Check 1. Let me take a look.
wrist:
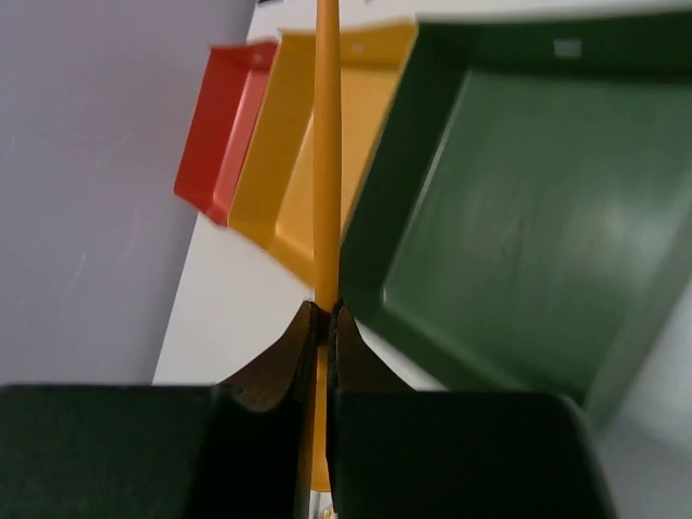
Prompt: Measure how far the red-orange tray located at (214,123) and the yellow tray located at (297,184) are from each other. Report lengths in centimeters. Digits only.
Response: 21

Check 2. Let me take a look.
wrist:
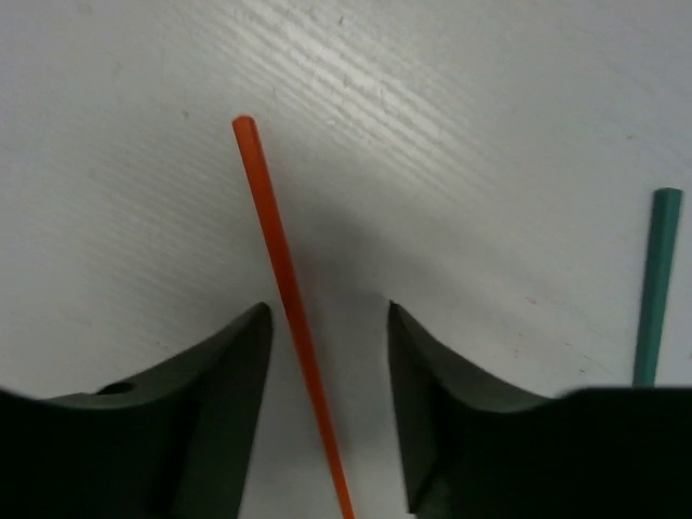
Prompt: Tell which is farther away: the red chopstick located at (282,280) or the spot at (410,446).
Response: red chopstick located at (282,280)

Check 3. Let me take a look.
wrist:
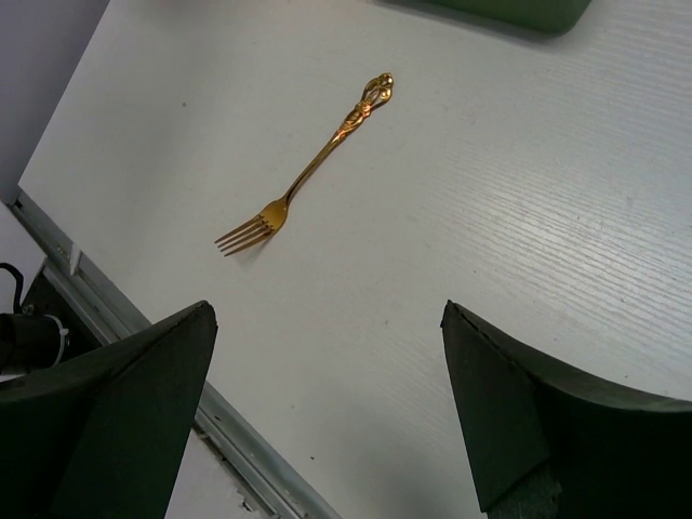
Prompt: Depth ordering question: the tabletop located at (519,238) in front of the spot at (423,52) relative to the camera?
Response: Yes.

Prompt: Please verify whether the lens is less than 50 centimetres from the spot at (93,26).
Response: No.

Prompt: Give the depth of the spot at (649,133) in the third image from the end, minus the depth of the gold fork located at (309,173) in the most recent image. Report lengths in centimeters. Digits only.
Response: -15

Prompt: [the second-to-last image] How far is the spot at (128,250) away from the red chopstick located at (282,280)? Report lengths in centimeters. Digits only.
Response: 5

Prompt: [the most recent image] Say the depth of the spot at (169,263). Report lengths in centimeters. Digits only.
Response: 43

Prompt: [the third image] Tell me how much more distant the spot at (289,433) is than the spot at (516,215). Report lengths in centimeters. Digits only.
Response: 5

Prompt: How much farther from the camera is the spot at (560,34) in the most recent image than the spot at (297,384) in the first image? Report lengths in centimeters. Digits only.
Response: 21

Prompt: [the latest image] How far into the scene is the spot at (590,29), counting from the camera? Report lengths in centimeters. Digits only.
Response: 28

